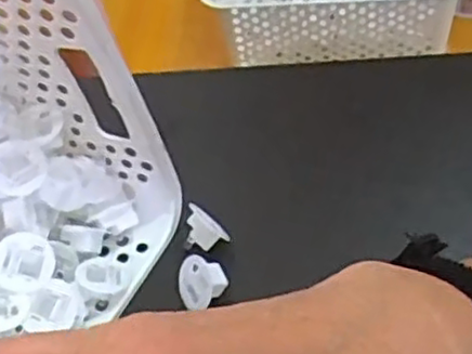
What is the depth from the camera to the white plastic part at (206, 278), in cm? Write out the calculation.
Edges: (196, 254), (196, 310)
Actual size parallel to the image plane: about 3.4 cm
Size in pixels = 310 - 254 = 56 px
Focal length: about 740 px
Depth = focal length * actual size / size in pixels = 740 * 3.4 / 56 = 44.9 cm
